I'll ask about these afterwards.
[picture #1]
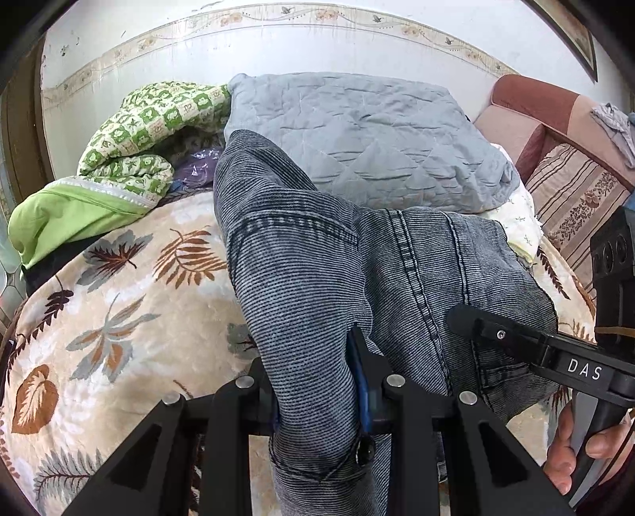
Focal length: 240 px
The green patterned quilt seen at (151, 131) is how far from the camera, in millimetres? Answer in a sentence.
The green patterned quilt seen at (151, 131) has a depth from the camera of 345 millimetres.
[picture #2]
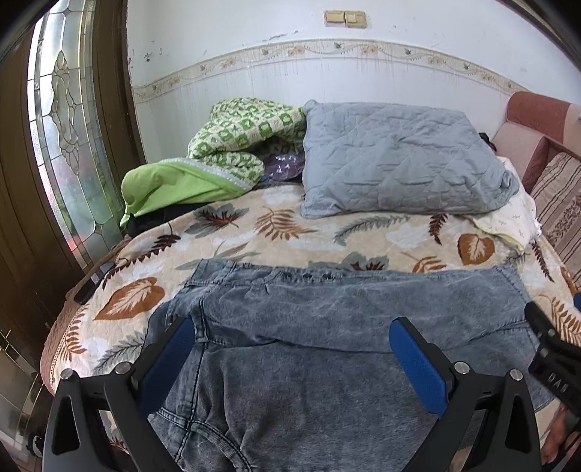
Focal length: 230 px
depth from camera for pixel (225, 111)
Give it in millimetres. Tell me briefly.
The camera depth at pixel (225, 111) is 774 millimetres.
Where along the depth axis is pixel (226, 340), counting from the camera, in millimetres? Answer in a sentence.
As far as I can tell, pixel (226, 340) is 252 millimetres from the camera.
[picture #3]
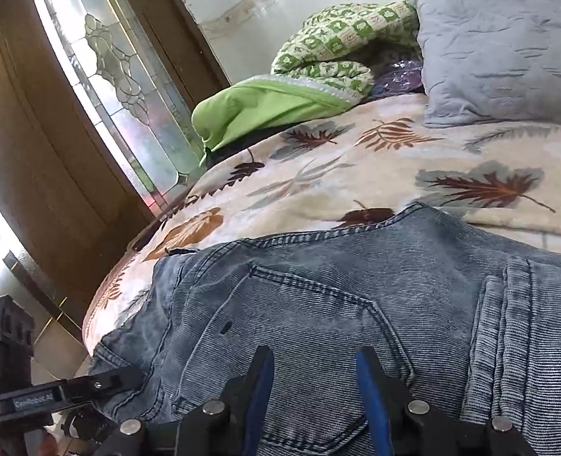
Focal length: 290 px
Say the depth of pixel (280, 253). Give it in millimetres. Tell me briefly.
Pixel (280, 253) has a depth from the camera of 223 millimetres.
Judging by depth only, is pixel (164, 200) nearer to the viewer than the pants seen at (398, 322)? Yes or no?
no
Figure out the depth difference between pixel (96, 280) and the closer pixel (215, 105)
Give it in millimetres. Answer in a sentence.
The depth gap between pixel (215, 105) and the farther pixel (96, 280) is 189 millimetres.
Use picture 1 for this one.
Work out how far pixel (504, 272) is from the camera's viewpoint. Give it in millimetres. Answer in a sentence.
From where the picture was taken, pixel (504, 272) is about 136 millimetres away.
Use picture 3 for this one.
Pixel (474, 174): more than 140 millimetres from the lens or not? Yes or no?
yes
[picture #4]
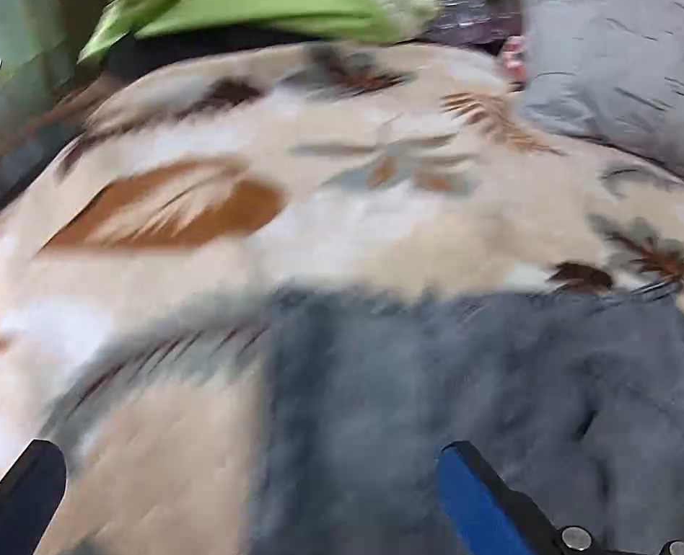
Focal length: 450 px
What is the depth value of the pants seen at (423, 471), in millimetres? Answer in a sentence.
From where the picture was taken, the pants seen at (423, 471) are about 150 millimetres away.
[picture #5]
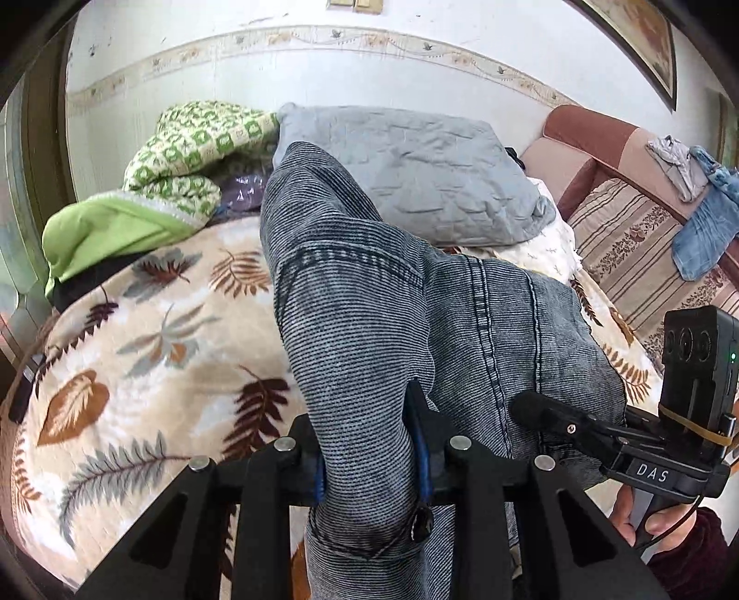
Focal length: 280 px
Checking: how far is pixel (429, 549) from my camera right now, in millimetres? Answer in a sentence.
Seen from the camera, pixel (429, 549) lies at a depth of 87 millimetres.
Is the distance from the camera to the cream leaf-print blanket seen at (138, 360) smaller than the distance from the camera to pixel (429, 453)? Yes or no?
no
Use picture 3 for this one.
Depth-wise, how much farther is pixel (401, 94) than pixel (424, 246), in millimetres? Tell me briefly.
Depth-wise, pixel (401, 94) exceeds pixel (424, 246) by 377 millimetres.
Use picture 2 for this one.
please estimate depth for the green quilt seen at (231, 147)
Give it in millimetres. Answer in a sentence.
The range from the camera to the green quilt seen at (231, 147) is 628 millimetres.
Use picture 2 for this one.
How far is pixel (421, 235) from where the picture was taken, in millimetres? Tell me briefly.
The camera depth at pixel (421, 235) is 468 millimetres.
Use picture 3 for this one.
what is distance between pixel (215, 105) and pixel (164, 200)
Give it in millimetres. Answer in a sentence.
The direct distance between pixel (215, 105) and pixel (164, 200) works out to 504 millimetres.
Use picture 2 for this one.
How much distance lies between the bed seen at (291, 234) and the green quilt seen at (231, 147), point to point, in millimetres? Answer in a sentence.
The straight-line distance between the bed seen at (291, 234) and the green quilt seen at (231, 147) is 334 millimetres.
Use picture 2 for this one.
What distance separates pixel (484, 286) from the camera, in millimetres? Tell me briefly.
Measured from the camera, pixel (484, 286) is 273 millimetres away.
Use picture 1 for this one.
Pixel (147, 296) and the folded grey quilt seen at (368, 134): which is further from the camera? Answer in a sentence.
Of pixel (147, 296) and the folded grey quilt seen at (368, 134), the one farther from the camera is the folded grey quilt seen at (368, 134).
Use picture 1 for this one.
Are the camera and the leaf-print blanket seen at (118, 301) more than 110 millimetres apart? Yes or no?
yes
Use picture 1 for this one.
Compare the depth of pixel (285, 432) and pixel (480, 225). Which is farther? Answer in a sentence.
Between pixel (285, 432) and pixel (480, 225), the greater distance from the camera belongs to pixel (480, 225).
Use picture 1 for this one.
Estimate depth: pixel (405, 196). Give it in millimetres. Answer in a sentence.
From where the picture was taken, pixel (405, 196) is about 399 millimetres away.
